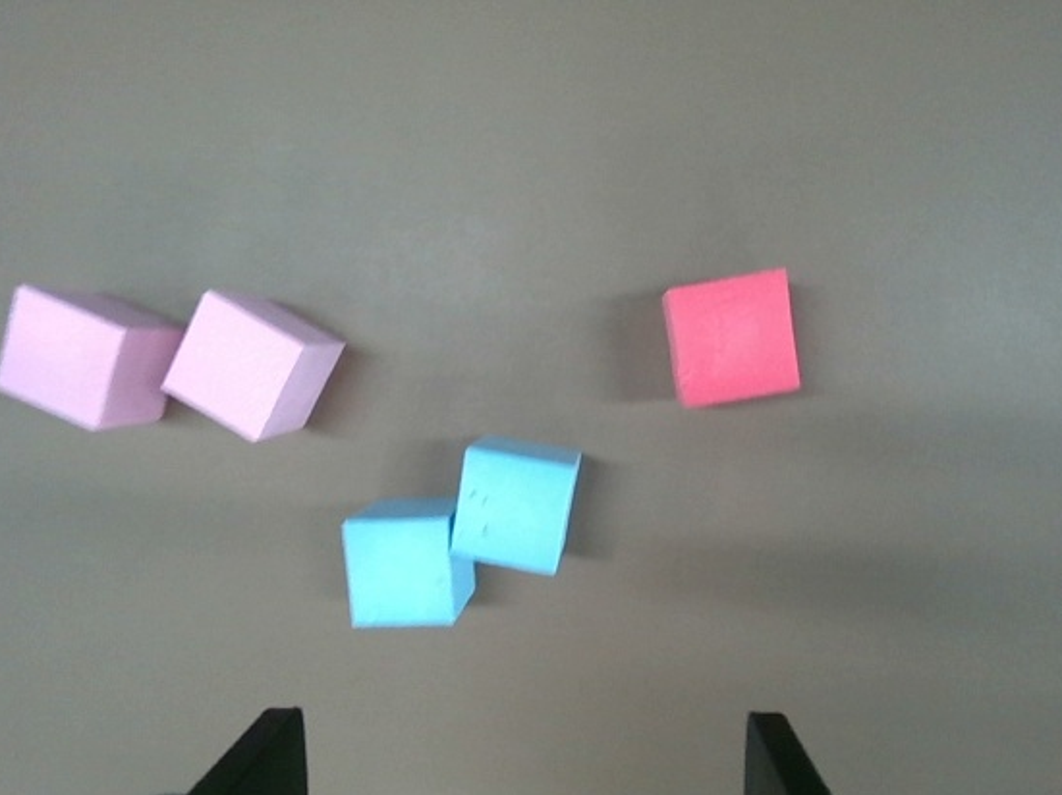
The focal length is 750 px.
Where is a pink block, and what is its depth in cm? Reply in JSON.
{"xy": [730, 327], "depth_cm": 38.0}
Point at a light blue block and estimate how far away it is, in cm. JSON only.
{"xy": [516, 491], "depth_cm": 40.5}
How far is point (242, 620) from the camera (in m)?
0.492
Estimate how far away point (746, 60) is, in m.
0.414
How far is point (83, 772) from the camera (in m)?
0.519
